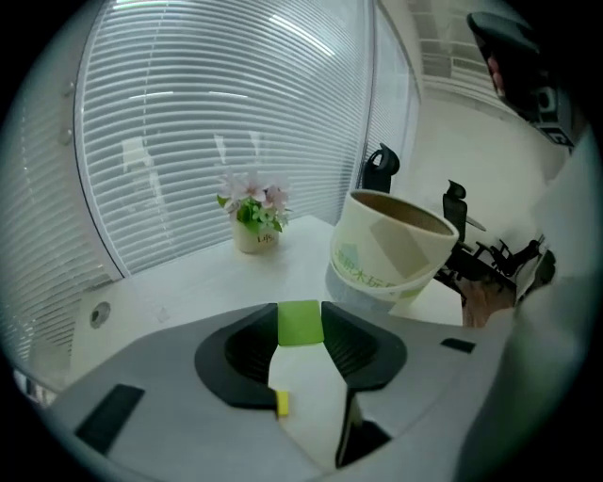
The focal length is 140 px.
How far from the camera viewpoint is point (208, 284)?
0.251m

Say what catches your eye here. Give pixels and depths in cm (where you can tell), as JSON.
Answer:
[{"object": "white tabletop", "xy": [187, 281], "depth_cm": 24.5}, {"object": "flat green toy block", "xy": [300, 322], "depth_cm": 10.0}, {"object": "flower pot", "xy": [253, 237], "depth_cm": 33.2}, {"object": "white slatted window blinds", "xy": [236, 113]}, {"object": "cream round paper container", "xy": [390, 249], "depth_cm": 14.0}]

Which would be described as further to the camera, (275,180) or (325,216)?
(325,216)

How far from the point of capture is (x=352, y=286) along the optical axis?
18.5 cm

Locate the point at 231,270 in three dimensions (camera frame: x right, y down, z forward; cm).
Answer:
(-15.5, 7.2, 29.3)

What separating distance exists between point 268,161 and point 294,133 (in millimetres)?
135

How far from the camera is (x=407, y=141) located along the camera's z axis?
138.9 centimetres

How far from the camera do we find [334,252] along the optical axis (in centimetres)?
21.6

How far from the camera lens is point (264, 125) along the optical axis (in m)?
0.329

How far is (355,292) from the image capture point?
0.615ft

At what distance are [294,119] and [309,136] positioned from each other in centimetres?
9.3

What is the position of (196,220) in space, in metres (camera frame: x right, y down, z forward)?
(-0.273, -0.046, 0.319)

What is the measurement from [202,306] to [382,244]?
297mm

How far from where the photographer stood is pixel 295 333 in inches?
3.79

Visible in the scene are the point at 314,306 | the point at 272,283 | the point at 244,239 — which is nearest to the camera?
the point at 314,306

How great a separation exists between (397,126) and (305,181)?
1252 millimetres

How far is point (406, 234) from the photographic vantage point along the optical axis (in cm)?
12.5

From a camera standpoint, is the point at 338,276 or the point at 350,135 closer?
the point at 338,276
